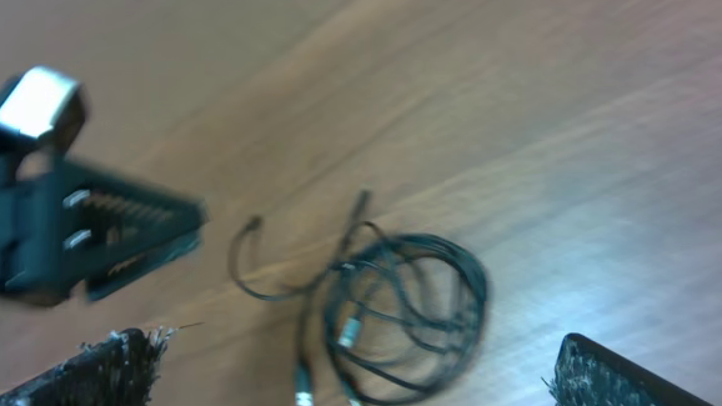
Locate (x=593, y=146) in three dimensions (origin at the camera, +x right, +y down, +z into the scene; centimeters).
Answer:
(20.7, -5.0, 35.9)

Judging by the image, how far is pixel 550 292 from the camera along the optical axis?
1.097 ft

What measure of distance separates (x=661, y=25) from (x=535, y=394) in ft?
1.131

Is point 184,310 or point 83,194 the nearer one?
point 83,194

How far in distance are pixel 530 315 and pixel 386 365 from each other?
0.140 m

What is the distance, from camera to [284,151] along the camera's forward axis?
58.2 centimetres

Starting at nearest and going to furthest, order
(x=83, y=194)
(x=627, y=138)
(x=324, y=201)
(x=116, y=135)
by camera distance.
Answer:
(x=83, y=194)
(x=627, y=138)
(x=324, y=201)
(x=116, y=135)

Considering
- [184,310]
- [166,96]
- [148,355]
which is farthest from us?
[166,96]

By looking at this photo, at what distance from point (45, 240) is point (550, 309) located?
341 mm

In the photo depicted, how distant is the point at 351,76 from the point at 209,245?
12.55 inches

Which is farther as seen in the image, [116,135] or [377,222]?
[116,135]

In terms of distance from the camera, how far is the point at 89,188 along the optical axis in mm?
205

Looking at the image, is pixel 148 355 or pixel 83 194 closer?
pixel 148 355

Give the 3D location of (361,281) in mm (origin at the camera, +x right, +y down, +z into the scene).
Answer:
(1, 84, 434)

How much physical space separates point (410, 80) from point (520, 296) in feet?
0.957

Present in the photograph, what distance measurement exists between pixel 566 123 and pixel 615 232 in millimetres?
114

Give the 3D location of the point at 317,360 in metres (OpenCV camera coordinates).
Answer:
(-0.045, 0.166, 0.427)

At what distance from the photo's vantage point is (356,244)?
45.6cm

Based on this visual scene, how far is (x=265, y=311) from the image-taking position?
490mm

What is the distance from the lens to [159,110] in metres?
0.748

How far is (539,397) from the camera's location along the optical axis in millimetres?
311

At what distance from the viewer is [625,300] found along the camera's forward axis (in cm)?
30.5

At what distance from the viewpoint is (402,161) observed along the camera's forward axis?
0.464m
